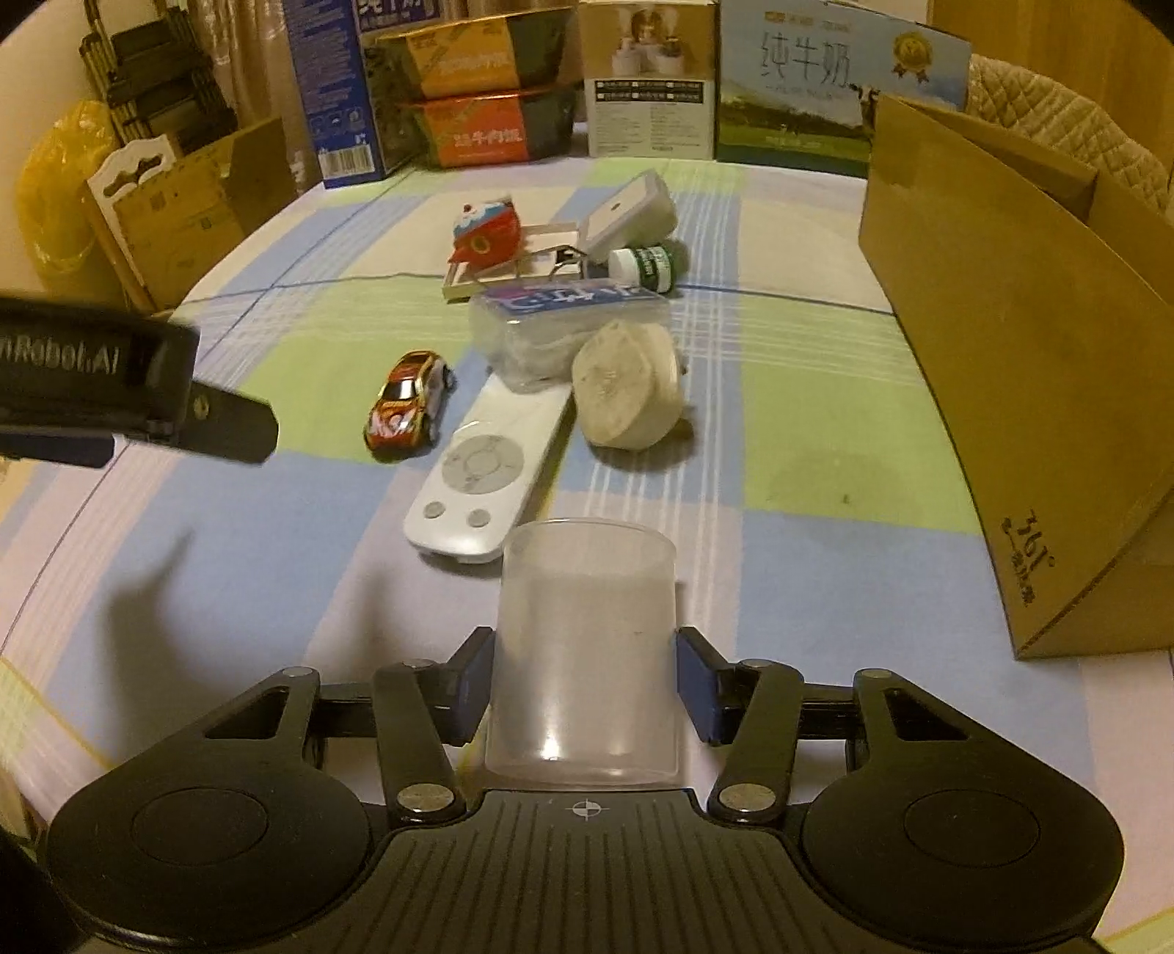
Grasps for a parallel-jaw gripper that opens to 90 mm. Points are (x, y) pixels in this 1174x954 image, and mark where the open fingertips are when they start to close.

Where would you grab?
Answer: [[356, 473], [456, 351]]

